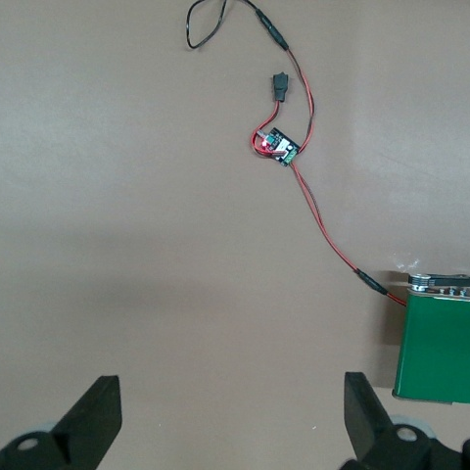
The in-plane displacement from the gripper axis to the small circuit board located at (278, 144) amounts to 3.8 cm right and 16.5 cm up.
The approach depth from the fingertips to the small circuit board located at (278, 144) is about 39.9 cm.
